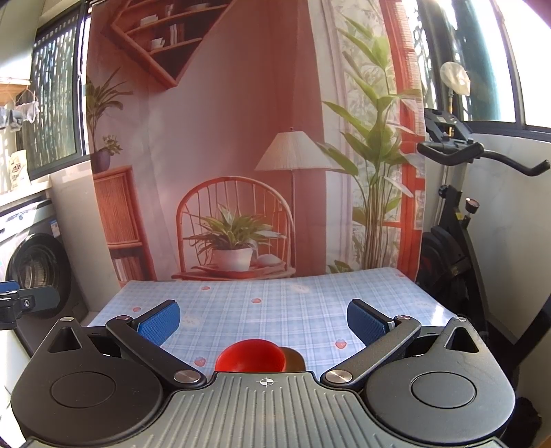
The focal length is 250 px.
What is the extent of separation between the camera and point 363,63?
2.174ft

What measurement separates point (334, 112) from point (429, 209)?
76.6 centimetres

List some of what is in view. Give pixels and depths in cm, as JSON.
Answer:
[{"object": "exercise bike", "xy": [458, 214], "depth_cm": 75.9}, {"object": "brownish dish", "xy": [293, 358], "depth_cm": 42.9}, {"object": "red bowl", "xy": [250, 356], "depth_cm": 44.3}, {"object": "table", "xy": [276, 303], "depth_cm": 69.0}]

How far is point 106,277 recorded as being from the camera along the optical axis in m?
1.449

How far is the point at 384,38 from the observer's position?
61.7 centimetres

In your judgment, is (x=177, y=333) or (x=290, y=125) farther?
(x=290, y=125)

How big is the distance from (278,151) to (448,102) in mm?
1087

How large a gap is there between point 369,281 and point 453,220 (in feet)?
1.445

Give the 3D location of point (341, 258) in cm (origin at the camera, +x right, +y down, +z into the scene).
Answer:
(28.4, 6.5, 92.4)

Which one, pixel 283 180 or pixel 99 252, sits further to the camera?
pixel 99 252

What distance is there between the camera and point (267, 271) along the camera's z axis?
94.5 centimetres

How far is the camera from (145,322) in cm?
9.6

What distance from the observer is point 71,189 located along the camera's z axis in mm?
1256

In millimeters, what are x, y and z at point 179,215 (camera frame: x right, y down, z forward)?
(-295, -90, 873)

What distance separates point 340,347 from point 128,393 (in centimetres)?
53.1

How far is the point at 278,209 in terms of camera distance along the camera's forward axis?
0.858m

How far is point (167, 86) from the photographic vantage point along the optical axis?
709 millimetres

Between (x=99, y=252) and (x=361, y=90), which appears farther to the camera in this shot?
(x=99, y=252)
